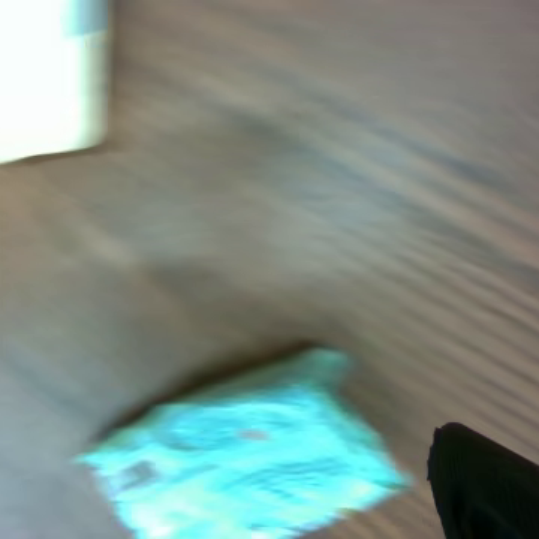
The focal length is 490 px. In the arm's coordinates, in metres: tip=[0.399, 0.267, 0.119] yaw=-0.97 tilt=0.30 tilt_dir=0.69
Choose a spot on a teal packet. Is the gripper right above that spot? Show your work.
Teal packet: pixel (249, 461)
Where the gripper would land: (208, 308)
Gap right in the image ≈ 0.018 m
Gap up in the image ≈ -0.062 m
Image right, in the arm's axes = (cos(yaw), sin(yaw)) = (cos(-0.97), sin(-0.97)) = (0.565, -0.825)
Image up, in the arm's axes = (-sin(yaw), cos(yaw)) = (0.825, 0.565)
Move = gap right × image right + gap up × image up = 0.018 × (0.565, -0.825) + (-0.062) × (0.825, 0.565) = (-0.041, -0.050) m
Goal = tip + move = (0.399, 0.267) + (-0.041, -0.050) = (0.358, 0.217) m
Length of the move = √((-0.041)² + (-0.050)²) = 0.065 m
Lined up (within 0.02 m)? 0.065 ≥ 0.02, so no
